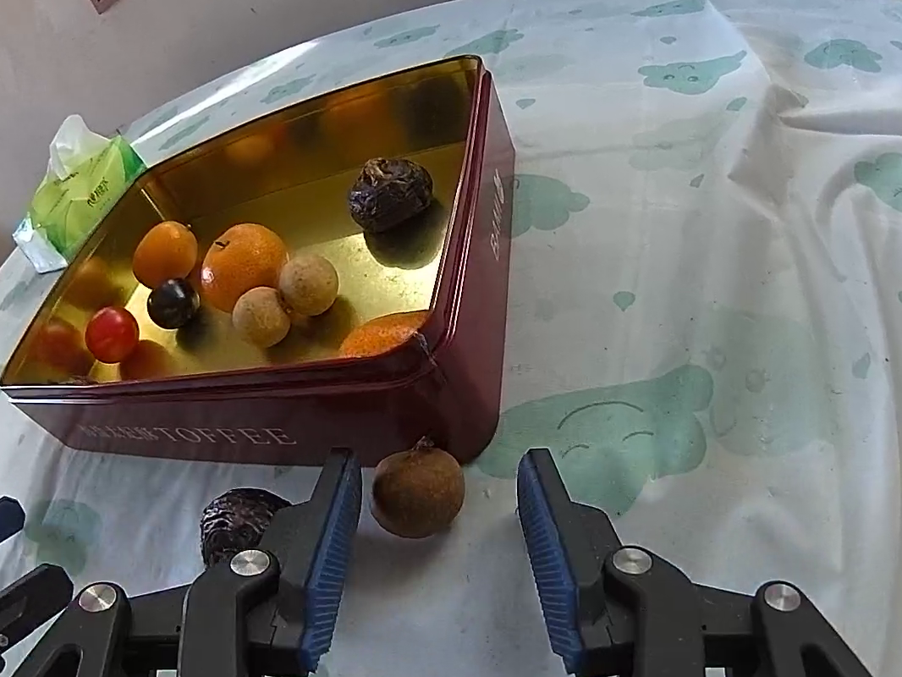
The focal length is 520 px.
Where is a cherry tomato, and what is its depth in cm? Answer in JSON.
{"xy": [112, 332], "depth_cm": 22.8}
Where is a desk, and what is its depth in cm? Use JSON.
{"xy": [822, 297], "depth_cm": 12.9}
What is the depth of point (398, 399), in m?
0.12
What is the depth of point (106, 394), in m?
0.15
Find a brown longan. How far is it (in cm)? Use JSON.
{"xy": [420, 489], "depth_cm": 11.5}
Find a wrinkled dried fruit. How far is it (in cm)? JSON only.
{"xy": [394, 195], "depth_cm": 21.2}
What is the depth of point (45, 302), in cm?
22.2
